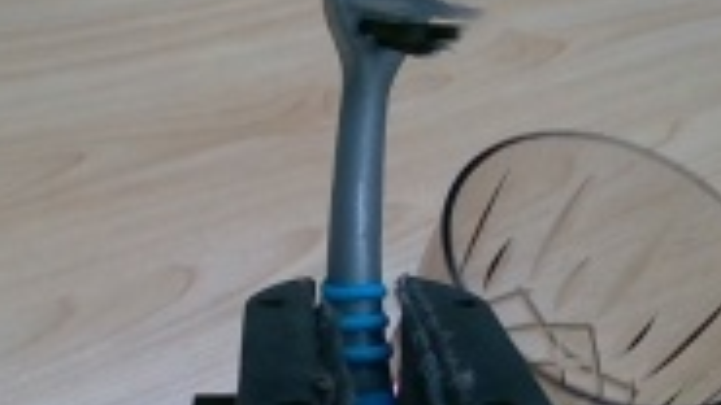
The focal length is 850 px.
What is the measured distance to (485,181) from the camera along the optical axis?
0.680 feet

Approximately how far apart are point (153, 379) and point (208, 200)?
0.077 metres

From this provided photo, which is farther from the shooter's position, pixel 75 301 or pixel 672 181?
pixel 75 301

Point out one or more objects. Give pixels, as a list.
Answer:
- toothbrush (348, 208)

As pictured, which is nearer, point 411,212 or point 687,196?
point 687,196

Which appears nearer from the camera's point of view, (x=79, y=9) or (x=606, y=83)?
(x=79, y=9)

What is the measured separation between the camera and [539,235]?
0.772 feet

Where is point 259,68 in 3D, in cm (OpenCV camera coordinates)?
(-4.3, -5.6, 36.1)

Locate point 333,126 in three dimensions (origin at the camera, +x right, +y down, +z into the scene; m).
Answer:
(-0.012, -0.030, 0.348)

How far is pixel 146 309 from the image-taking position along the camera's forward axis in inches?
10.68

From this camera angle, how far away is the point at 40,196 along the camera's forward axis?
29.2 cm

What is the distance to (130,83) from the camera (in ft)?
1.111

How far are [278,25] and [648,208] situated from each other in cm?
21.1

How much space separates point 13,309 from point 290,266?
9.4cm

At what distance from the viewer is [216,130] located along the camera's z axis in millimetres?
332

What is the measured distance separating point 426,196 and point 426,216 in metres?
0.010

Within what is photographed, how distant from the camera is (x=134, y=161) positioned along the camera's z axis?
0.312 meters

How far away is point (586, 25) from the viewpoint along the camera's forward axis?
0.430m
